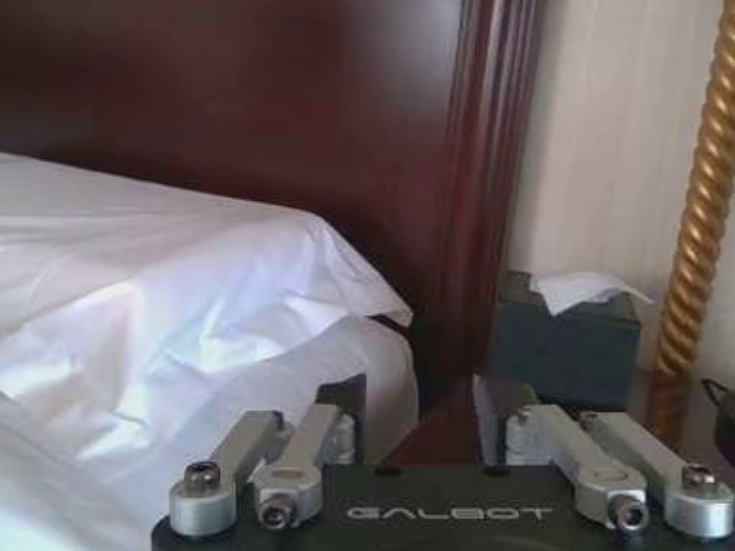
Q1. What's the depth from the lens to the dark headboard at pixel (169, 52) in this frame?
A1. The depth is 0.997 m.

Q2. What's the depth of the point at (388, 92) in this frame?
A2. The depth is 0.880 m.

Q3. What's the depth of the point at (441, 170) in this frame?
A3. The depth is 0.876 m.

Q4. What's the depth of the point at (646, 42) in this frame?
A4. The depth is 0.858 m.

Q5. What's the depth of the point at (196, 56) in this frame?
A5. The depth is 0.982 m.

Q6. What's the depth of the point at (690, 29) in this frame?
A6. The depth is 0.834 m.

